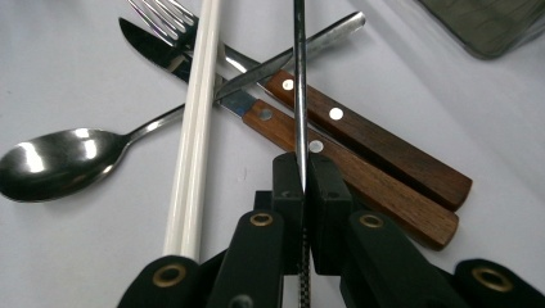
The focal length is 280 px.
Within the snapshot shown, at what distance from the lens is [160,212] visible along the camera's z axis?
122 mm

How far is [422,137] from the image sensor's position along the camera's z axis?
126 mm

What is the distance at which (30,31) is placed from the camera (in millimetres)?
172

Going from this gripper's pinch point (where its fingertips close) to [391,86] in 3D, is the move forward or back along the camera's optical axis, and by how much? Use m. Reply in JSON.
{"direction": "forward", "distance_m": 0.025}

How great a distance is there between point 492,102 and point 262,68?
0.110 metres

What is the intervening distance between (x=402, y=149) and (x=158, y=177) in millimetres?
107

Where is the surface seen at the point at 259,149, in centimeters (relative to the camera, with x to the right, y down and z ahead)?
(-0.6, -0.2, 13.0)

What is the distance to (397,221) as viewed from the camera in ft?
0.351

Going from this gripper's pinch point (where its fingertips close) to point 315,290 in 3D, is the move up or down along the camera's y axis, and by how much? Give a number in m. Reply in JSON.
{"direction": "down", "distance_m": 0.042}

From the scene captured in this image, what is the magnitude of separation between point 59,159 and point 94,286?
2.30 inches

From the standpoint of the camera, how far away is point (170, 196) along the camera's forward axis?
124 mm

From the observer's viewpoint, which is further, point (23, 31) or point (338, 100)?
point (23, 31)

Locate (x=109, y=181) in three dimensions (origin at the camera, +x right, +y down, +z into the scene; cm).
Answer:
(-7.6, 1.3, 13.0)

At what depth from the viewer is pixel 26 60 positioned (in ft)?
0.534

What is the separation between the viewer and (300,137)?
0.090 meters

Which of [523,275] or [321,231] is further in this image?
[523,275]

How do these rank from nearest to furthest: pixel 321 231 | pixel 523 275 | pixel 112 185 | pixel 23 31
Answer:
pixel 321 231, pixel 523 275, pixel 112 185, pixel 23 31

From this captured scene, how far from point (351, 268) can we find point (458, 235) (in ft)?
0.234

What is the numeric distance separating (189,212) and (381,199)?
76mm

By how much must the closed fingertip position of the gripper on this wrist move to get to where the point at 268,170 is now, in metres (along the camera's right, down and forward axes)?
(-0.011, 0.001, 0.013)

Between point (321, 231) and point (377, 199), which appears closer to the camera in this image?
point (321, 231)

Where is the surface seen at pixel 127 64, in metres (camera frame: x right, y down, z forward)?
(-0.081, -0.050, 0.155)

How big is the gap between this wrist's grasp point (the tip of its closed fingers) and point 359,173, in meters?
0.026

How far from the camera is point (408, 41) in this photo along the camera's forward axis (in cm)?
14.7

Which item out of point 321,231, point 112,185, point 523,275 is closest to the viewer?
point 321,231

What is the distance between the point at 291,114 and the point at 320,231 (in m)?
0.072

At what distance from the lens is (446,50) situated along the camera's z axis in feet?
0.469
